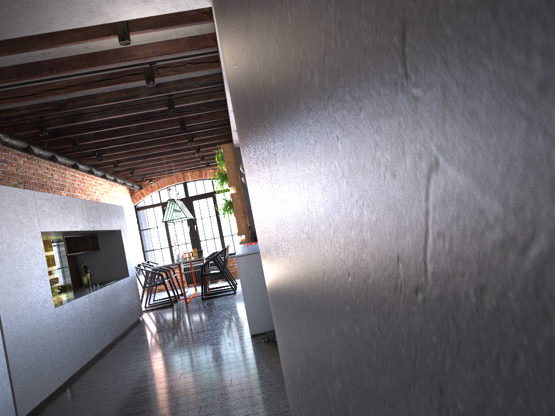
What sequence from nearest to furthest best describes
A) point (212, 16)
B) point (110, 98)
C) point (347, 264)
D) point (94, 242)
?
point (347, 264), point (212, 16), point (110, 98), point (94, 242)

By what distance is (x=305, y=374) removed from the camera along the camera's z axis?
764 millimetres

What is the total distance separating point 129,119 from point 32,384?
3313mm

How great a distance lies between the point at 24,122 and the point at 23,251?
1996 mm

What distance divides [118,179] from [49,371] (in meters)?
5.85

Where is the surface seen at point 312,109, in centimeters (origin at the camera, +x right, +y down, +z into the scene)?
(2, -6, 27)

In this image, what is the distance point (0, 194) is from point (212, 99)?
2.50 meters

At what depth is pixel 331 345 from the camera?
38cm

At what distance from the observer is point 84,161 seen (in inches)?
311

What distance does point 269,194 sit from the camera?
806mm

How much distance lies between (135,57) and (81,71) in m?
0.67

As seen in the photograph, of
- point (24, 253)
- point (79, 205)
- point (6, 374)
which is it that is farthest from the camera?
point (79, 205)

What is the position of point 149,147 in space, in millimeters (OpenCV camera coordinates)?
(-2003, -993, 7510)

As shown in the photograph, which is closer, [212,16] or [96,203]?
[212,16]

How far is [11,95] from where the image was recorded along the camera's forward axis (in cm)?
434

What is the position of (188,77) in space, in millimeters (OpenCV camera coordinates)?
(-916, -1377, 4937)

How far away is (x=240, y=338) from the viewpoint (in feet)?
16.1

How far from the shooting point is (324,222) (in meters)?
0.30

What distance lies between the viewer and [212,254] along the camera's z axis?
11.2 metres

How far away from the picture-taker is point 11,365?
349 cm

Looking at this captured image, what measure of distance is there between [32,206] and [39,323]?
1.05 m

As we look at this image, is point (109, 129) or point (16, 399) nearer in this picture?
point (16, 399)

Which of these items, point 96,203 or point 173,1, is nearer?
point 173,1
